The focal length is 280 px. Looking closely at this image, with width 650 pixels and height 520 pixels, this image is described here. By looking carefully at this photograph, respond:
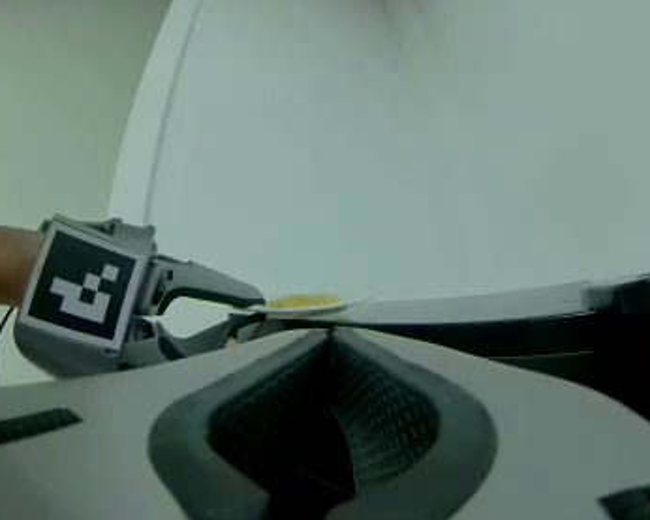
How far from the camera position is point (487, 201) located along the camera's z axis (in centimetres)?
83.2

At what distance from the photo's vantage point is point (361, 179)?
890 mm

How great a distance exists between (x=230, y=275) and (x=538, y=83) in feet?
3.363

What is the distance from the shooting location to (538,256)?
706 millimetres

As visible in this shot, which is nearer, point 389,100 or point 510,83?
point 510,83

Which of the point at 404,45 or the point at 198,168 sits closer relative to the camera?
the point at 198,168

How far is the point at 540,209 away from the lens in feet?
2.243

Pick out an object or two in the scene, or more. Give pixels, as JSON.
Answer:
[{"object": "plate", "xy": [299, 312]}]

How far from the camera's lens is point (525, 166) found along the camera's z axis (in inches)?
27.60

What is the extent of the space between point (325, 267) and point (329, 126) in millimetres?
465

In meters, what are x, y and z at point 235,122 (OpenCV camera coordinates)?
(-0.271, -0.395, 0.759)

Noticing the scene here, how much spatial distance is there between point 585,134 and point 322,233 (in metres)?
0.774

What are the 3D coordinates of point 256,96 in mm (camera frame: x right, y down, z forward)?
(-225, -506, 791)

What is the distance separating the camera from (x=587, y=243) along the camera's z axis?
57.7 centimetres

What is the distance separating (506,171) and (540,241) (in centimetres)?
23.7

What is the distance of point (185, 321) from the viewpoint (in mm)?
662

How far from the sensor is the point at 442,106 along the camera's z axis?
35.62 inches
